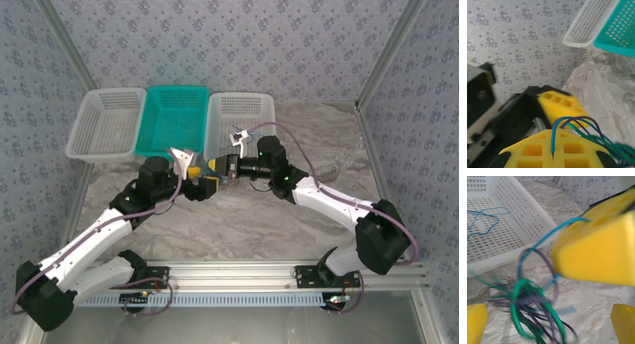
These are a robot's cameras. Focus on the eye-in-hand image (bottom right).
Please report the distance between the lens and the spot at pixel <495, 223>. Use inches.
16.0in.
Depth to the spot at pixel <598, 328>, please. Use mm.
355mm.
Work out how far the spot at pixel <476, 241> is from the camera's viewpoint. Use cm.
34.9cm.
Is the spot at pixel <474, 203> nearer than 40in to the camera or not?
Yes.
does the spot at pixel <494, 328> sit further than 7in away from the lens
Yes.
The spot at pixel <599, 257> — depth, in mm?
61mm.
